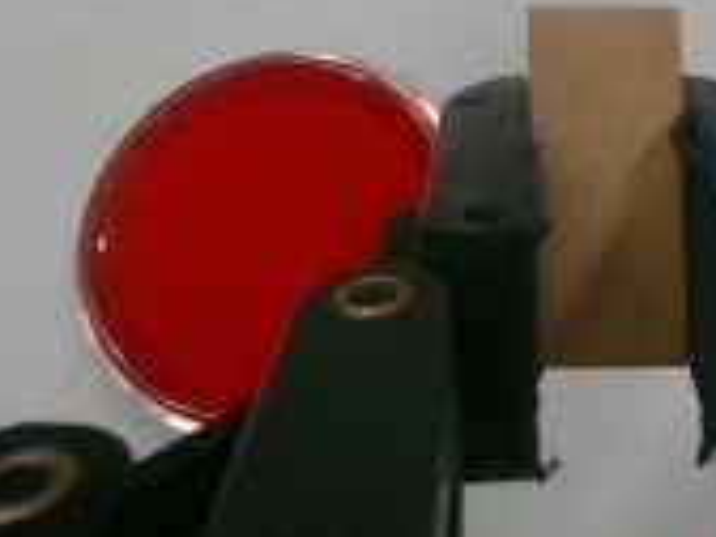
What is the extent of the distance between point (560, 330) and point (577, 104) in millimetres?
25

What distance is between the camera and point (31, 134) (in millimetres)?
222

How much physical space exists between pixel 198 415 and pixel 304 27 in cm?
8.9

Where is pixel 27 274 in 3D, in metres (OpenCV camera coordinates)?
(-0.067, 0.001, 0.212)

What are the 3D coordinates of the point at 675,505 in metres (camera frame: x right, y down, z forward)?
(0.059, 0.045, 0.167)

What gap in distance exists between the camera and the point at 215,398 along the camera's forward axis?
0.593 ft

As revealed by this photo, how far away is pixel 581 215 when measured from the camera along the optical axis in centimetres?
9.9

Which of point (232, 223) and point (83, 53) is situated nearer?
point (232, 223)

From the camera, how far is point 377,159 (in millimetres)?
186

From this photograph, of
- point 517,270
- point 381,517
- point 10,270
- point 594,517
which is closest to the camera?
point 381,517

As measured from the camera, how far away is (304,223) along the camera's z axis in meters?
0.19

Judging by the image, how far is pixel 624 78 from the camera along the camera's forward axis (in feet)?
0.32

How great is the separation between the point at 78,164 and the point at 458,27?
3.46 inches

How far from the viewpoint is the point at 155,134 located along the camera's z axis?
19.7 cm

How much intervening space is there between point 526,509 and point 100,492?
0.403ft

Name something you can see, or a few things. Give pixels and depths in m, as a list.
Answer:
- small wooden stamp block (611, 185): 0.098 m

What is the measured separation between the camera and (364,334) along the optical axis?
0.245 ft

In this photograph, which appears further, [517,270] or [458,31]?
[458,31]
